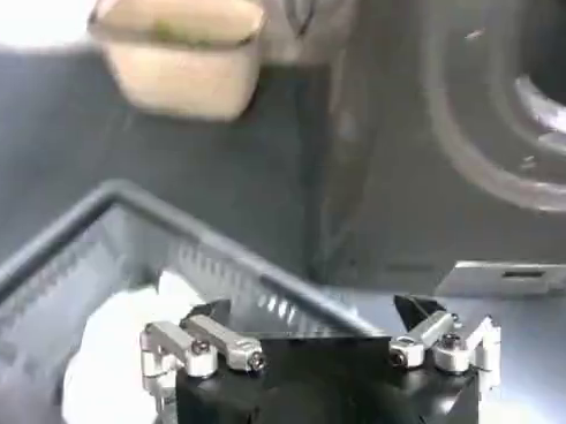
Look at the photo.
Input: Does the basket near (45, 254) appear closer to the camera than pixel (560, 351) in this picture? Answer yes or no.
Output: Yes
Input: Find the depth of the dryer near (483, 150). Answer in centimetres. Use a full sentence.
Output: From the lens, the dryer near (483, 150) is about 39.7 centimeters away.
Input: What depth would a depth sensor at the camera report for pixel (398, 157)? Answer in centimetres. Tell me briefly.
Output: The distance from the camera to pixel (398, 157) is 41.1 centimeters.
Input: how far is pixel (112, 163) from pixel (185, 190) in real life
Answer in centimetres. Use a full sentence.
Output: Pixel (112, 163) lies at a distance from pixel (185, 190) of about 18.0 centimeters.
Input: What's the straight distance from the basket near (45, 254) over to the dryer near (483, 150)? Answer in centimetres. Use a full sentence.
Output: Between the basket near (45, 254) and the dryer near (483, 150), the distance is 54.5 centimeters.
Input: camera to pixel (216, 207) distance pls
Answer in centimetres. Tell me briefly.
Output: The image puts pixel (216, 207) at a depth of 79.9 centimeters.
Input: Give the range difference of pixel (45, 20) relative to pixel (144, 171). Answer in centimetres. Use a full sentence.
Output: Taking pixel (144, 171) as the reference, pixel (45, 20) is farther away by 19.1 centimeters.
Input: How much distance separates the camera from pixel (112, 163)? Answer in centimetres. Use a full sentence.
Output: In this image, the depth of pixel (112, 163) is roughly 85.5 centimeters.
